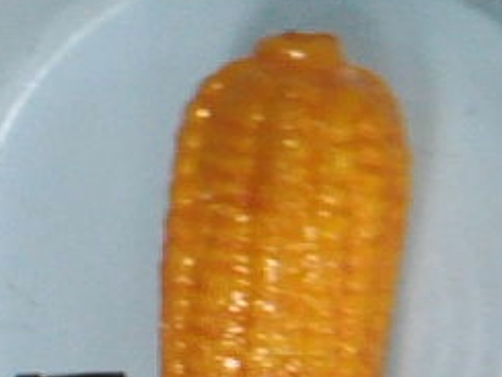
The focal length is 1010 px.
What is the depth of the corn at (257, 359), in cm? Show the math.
Real size ≈ 4.3 cm
Edges: (160, 347), (385, 375)
Apparent size = √((385 - 160)² + (375 - 347)²) = 227 px
Depth = focal length × real size / apparent size = 1010 × 4.3 / 227 = 19.1 cm
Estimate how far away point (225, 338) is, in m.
0.185
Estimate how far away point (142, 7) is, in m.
0.221
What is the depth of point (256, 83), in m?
0.184
